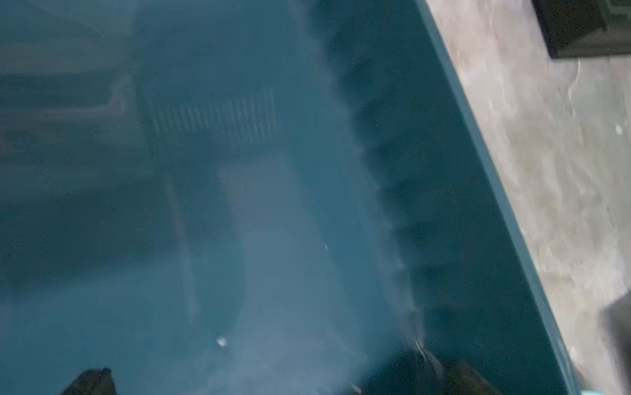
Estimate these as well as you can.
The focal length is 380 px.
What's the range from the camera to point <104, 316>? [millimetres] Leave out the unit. 161
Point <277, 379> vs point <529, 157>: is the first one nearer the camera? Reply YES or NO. YES
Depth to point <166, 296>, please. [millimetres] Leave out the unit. 172
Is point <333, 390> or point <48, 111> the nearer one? point <48, 111>
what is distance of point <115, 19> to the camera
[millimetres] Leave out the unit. 181
